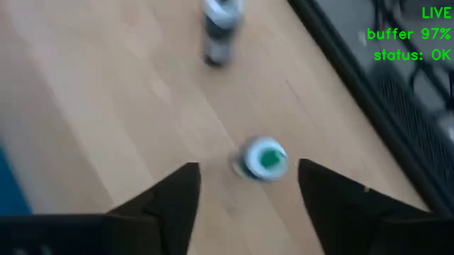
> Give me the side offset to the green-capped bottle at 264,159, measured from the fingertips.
15 mm to the right
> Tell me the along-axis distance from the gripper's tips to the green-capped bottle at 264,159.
50 mm
